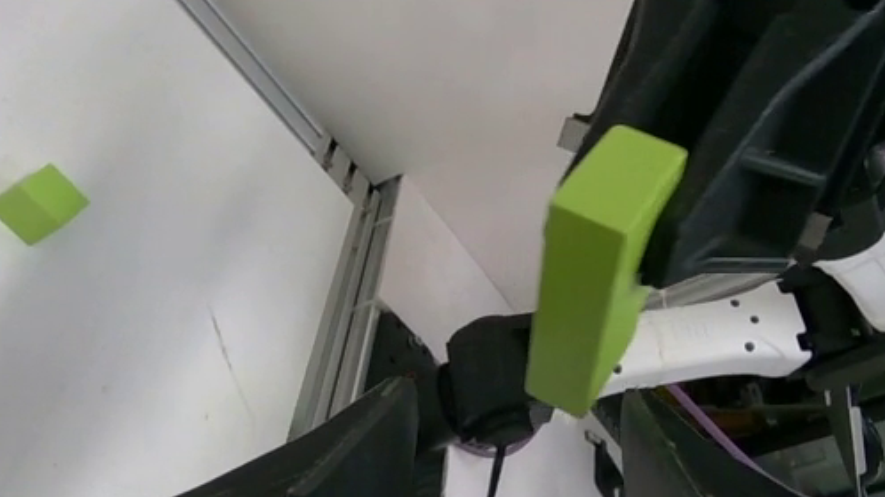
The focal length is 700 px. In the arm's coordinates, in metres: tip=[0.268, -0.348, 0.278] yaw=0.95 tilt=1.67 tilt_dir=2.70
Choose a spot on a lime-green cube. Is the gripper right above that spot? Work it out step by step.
Lime-green cube: pixel (38, 206)
Spot straight below the gripper: left of the image
Gap right in the image ≈ -0.068 m, ignoring height (the point only appears right of the landing spot because of the viewpoint)
Gap up in the image ≈ 0.181 m
Image right, in the arm's axes = (cos(yaw), sin(yaw)) = (cos(0.95), sin(0.95)) = (0.582, 0.813)
Image up, in the arm's axes = (-sin(yaw), cos(yaw)) = (-0.813, 0.582)
Move = gap right · image right + gap up · image up = -0.068 · (0.582, 0.813) + 0.181 · (-0.813, 0.582) = (-0.187, 0.050) m
Goal = tip + move = (0.268, -0.348) + (-0.187, 0.050) = (0.081, -0.298) m
Distance to move = √((-0.187)² + 0.050²) = 0.194 m
Lined up (within 0.02 m)? 0.194 ≥ 0.02, so no
